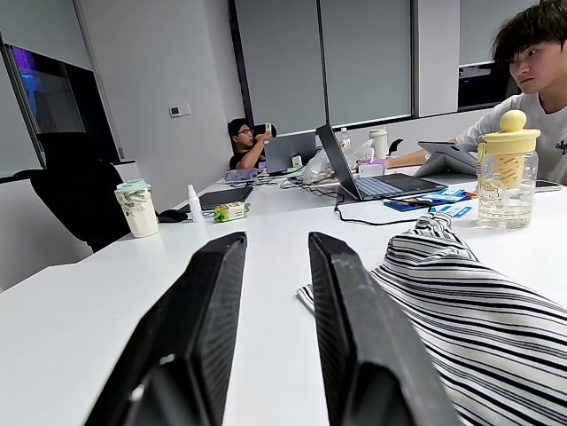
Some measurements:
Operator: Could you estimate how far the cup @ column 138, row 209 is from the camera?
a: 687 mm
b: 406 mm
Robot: a
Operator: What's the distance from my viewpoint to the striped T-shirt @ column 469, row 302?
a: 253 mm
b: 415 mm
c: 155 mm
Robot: a
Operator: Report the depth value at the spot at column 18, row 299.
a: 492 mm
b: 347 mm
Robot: a
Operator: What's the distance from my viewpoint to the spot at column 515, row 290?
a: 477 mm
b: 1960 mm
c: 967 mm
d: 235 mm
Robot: d
